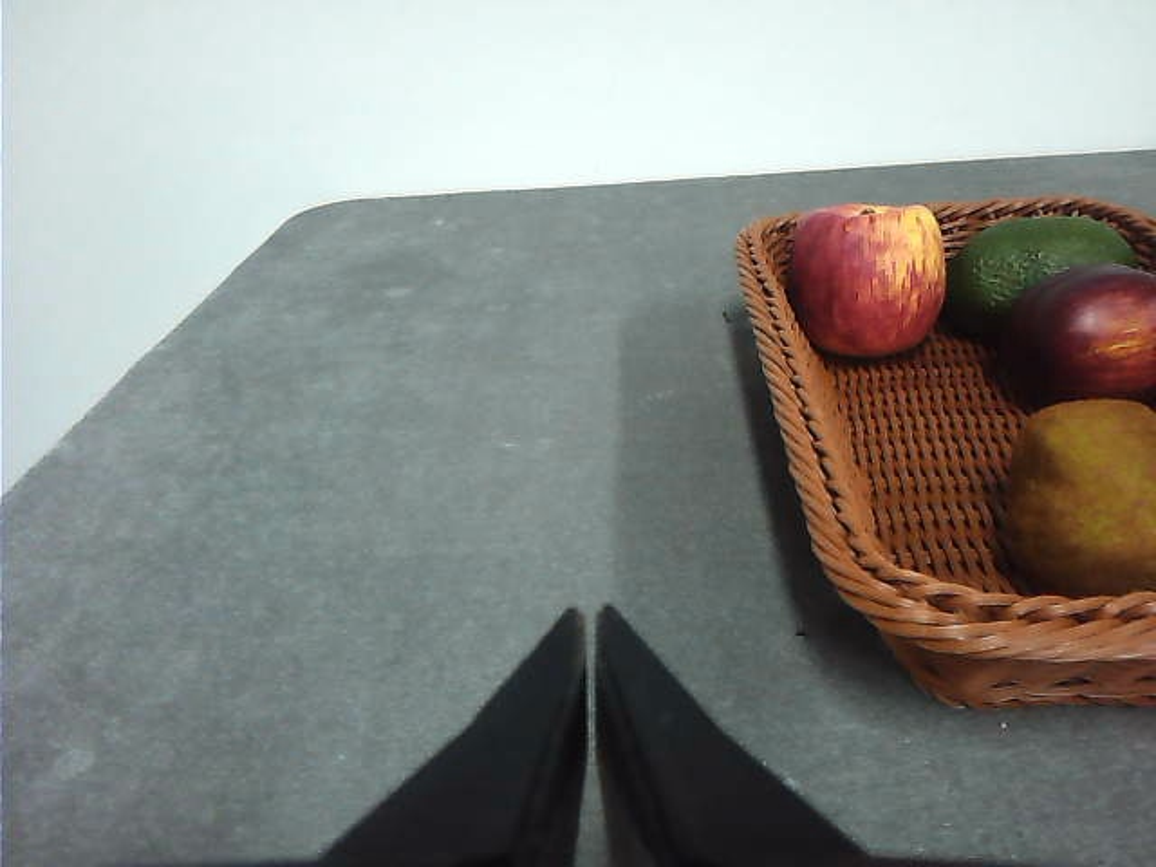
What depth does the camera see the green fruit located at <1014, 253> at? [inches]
I'd estimate 14.7in.
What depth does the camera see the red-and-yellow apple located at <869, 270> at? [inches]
I'd estimate 14.1in.
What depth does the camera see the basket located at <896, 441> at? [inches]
I'd estimate 13.3in.
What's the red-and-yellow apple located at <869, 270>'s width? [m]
That'd be about 0.067m.
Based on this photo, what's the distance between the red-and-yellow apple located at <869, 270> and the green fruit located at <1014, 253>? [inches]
roughly 2.9in
